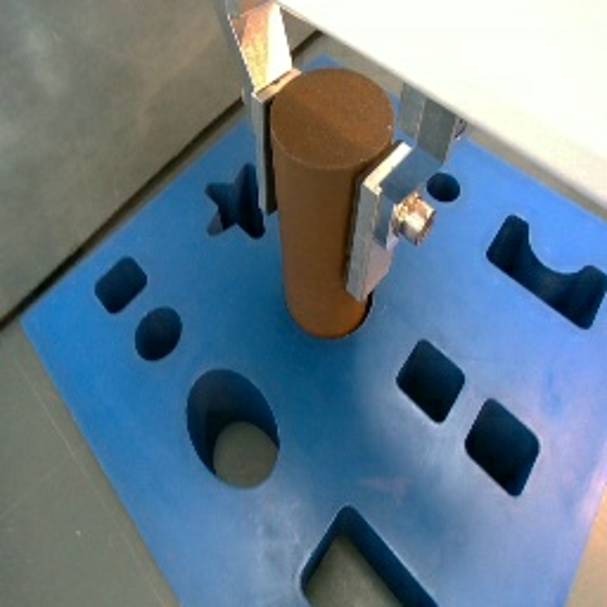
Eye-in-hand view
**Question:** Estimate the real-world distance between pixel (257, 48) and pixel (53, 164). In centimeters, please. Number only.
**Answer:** 20.0

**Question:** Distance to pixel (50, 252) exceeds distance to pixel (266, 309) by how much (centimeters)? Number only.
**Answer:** 7.9

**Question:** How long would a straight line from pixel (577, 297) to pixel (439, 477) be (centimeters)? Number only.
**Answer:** 11.5

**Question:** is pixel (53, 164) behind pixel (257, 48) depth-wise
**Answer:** yes

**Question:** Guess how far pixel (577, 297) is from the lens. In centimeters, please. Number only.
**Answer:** 18.9

